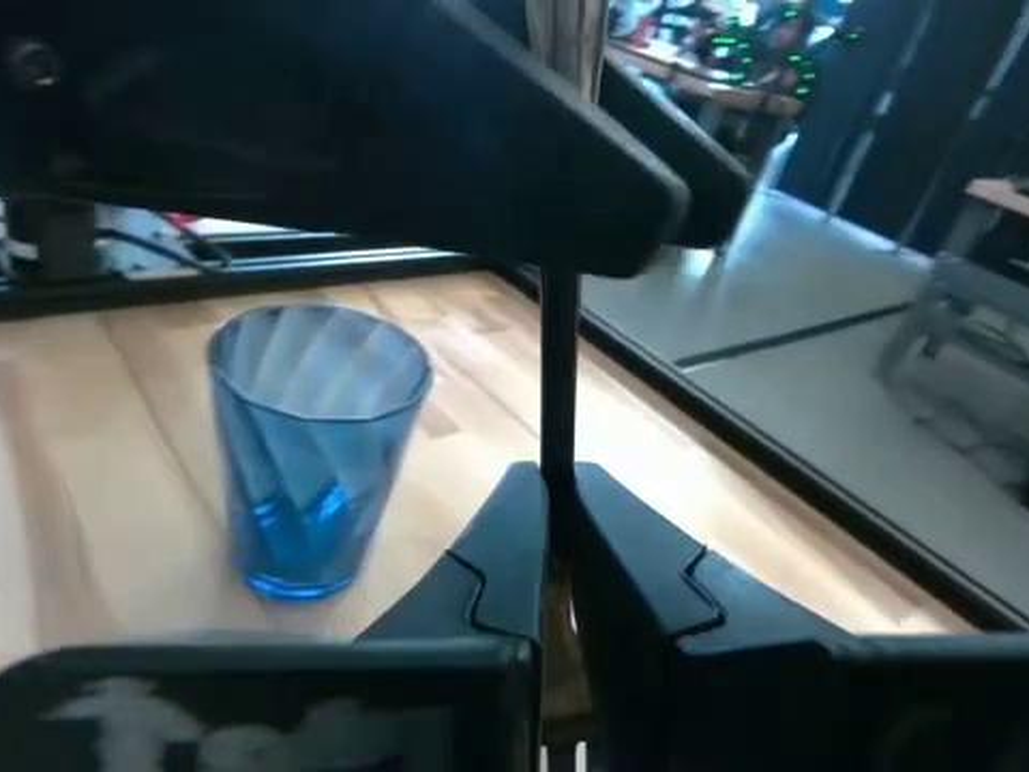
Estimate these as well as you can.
Prompt: Length of the blue cup (longest side)? In cm, please.
Response: ~12.8 cm

Prompt: is the blue cup over 10 cm wide
Response: no

